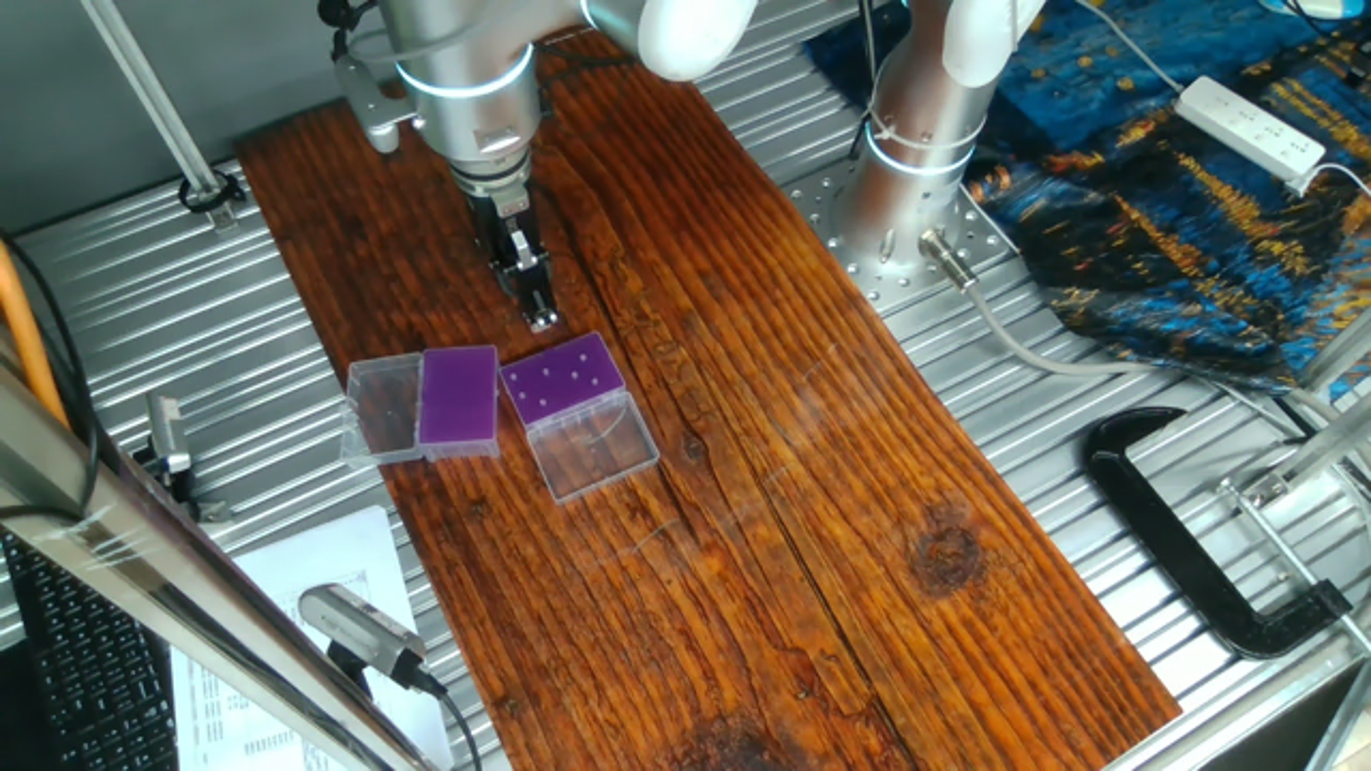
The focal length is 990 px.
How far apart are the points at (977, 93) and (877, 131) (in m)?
0.125
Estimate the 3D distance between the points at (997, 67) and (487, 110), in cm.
55.0
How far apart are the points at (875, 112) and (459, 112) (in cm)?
54.2
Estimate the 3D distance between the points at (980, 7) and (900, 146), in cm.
20.7
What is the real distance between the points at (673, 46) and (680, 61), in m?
0.015
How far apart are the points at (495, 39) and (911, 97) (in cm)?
51.1
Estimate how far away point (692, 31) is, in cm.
65.4
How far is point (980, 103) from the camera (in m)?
1.040
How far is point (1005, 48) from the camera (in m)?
0.978
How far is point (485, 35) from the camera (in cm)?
67.5
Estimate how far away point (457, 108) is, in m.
0.725
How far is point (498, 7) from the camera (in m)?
0.663
